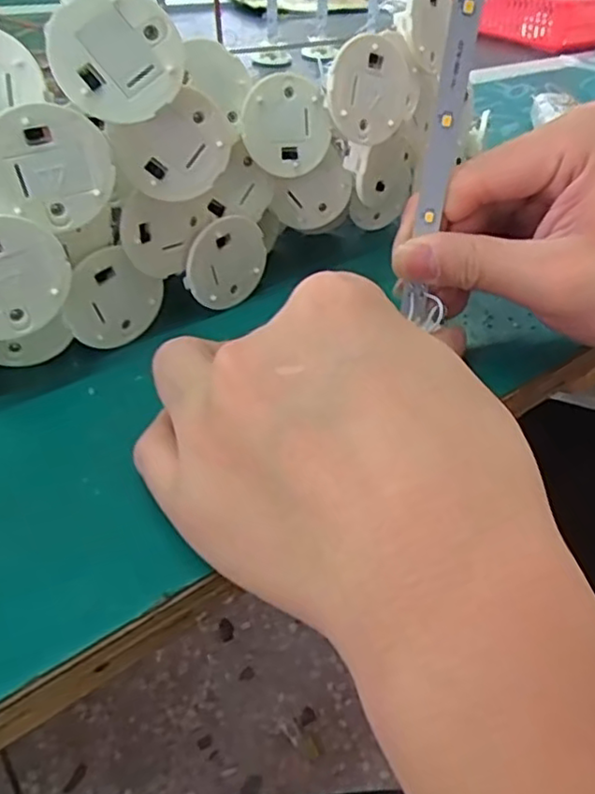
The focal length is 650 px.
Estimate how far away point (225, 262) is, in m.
0.26
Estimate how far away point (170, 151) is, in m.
0.22
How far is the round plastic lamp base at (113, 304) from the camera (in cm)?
24.0
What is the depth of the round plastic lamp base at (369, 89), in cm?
24.5
